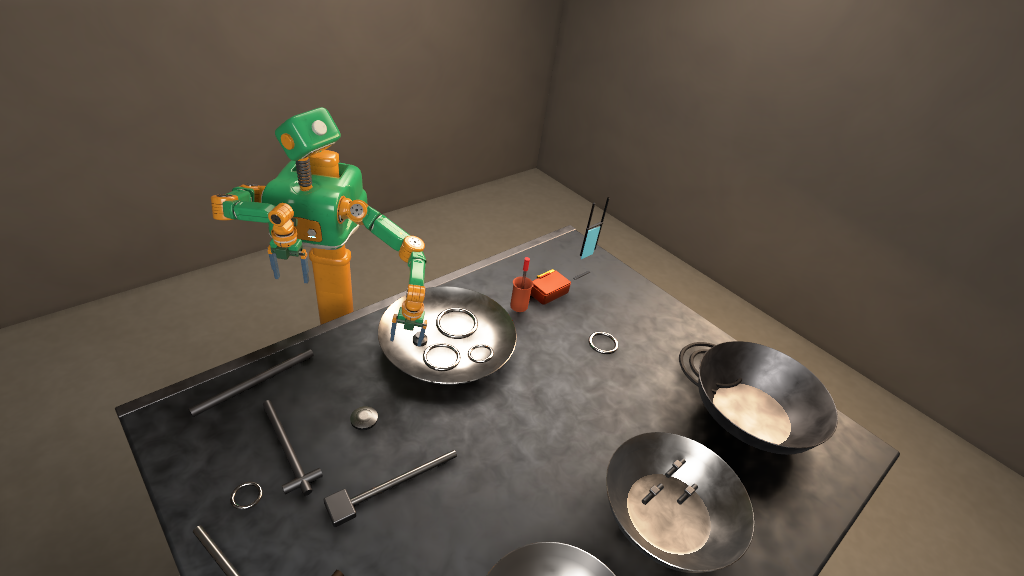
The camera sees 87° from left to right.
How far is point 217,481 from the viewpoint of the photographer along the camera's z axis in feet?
4.722

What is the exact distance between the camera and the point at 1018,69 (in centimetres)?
228.9

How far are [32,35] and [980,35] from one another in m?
3.950

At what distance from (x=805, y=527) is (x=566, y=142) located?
341.4cm

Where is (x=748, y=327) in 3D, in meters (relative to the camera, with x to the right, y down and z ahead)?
(1.493, 0.249, 3.438)

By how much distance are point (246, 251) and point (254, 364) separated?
186.4 centimetres

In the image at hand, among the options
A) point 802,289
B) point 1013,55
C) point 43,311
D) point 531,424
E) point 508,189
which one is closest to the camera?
point 531,424

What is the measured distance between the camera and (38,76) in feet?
7.472

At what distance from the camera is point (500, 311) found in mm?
2031

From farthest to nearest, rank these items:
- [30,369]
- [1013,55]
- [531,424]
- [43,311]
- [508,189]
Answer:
[508,189]
[43,311]
[30,369]
[1013,55]
[531,424]

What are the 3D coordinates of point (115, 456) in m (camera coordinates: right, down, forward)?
(-1.654, 0.703, 2.272)

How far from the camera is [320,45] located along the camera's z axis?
2.968m

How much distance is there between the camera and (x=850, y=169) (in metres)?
2.899

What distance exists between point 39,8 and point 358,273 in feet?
6.013

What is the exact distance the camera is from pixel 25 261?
2.616 meters

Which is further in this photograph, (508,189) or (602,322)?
(508,189)

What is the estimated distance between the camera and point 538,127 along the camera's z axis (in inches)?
177.03

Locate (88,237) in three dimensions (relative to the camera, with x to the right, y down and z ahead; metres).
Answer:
(-2.129, -0.254, 2.739)

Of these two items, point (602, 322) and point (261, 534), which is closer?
point (261, 534)

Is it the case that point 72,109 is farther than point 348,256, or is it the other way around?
point 72,109

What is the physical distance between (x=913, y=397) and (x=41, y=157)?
4.559 metres

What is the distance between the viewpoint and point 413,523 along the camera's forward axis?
1.418m

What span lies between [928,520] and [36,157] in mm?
4369
